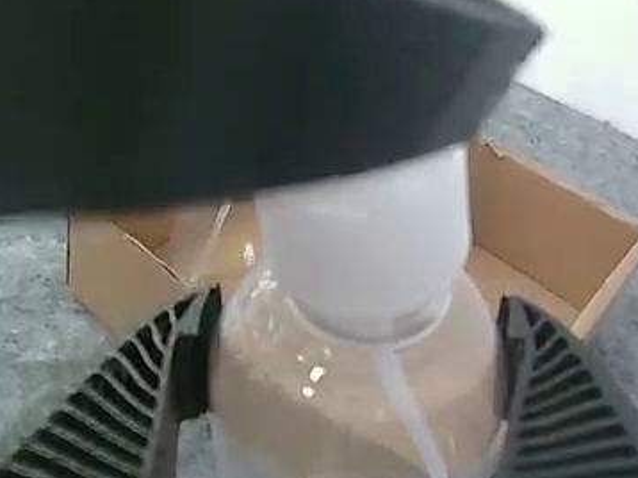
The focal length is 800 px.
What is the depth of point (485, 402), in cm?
11.3
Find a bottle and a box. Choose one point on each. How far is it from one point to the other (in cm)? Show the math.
Bottle: at (355, 379), depth ≈ 10.9 cm
Box: at (553, 247), depth ≈ 33.6 cm
Difference in the image plane ≈ 9.1 cm
Depth difference = 33.6 − 10.9 = 22.7 cm
Straight-line distance = √(difference in the image plane² + depth difference²) = √(9.1² + 22.7²) = 24.5 cm
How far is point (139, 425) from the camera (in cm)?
9.7
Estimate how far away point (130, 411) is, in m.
0.099
